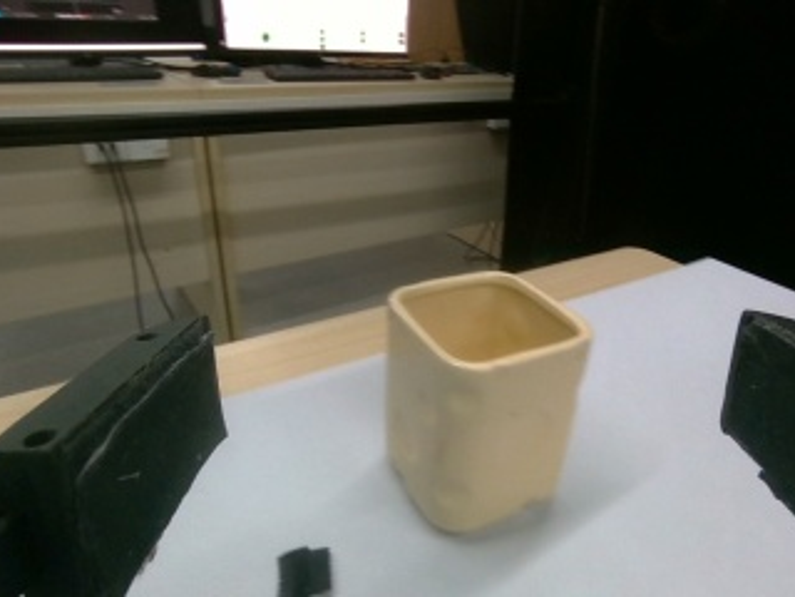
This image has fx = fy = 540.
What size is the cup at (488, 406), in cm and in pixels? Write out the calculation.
Actual size ~ 13.5 cm
Edges: (486, 529), (491, 273)
Size in the image = sqrt((491 - 486)**2 + (529 - 273)**2) = 256 px
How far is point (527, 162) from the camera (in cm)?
143.5
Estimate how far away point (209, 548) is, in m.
0.265
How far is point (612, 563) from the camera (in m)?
0.268
